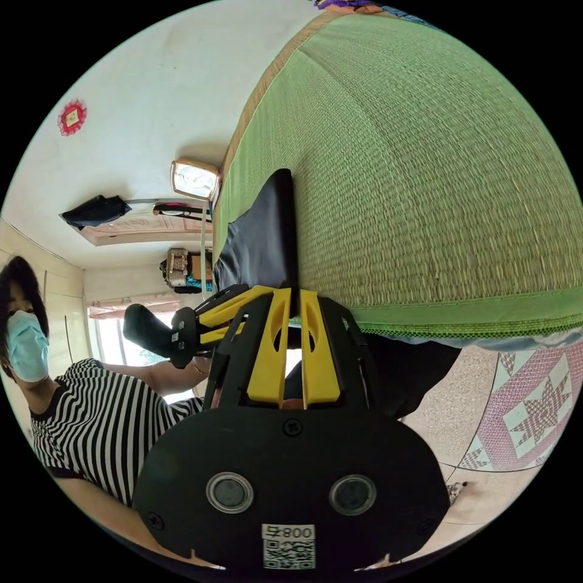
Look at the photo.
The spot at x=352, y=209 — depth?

roughly 14.1 cm

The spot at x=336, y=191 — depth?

roughly 15.7 cm

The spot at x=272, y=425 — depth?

roughly 4.5 cm

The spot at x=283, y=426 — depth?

roughly 4.5 cm

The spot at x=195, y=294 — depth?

roughly 285.0 cm

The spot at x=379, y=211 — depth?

roughly 11.8 cm

